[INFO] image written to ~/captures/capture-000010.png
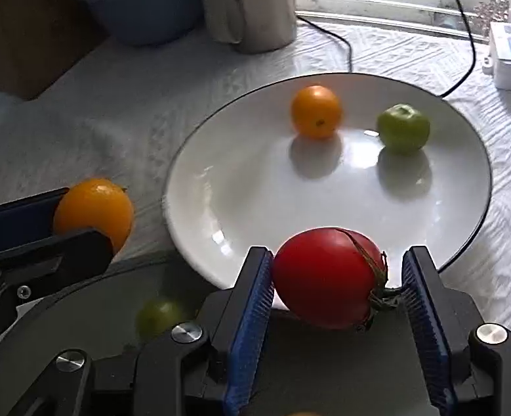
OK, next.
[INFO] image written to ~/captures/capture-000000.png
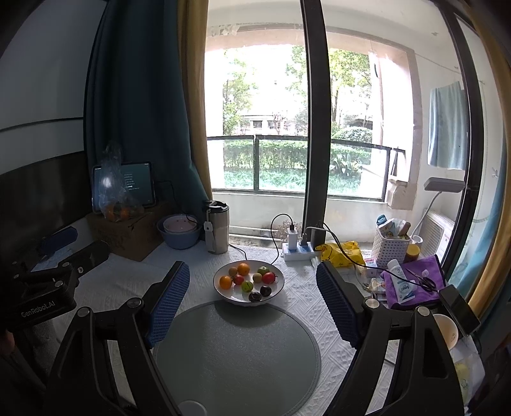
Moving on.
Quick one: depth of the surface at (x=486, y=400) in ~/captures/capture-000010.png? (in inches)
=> 2.4 in
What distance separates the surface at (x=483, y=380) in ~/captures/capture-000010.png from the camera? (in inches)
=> 2.6 in
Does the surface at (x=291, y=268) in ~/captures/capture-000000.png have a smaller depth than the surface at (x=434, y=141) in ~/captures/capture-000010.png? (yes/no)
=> No
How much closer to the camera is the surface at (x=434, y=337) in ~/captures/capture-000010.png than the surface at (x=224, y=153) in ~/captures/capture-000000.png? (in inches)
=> 79.5 in
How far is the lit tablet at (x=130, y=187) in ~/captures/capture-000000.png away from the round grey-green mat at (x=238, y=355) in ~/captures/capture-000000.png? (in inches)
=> 24.7 in
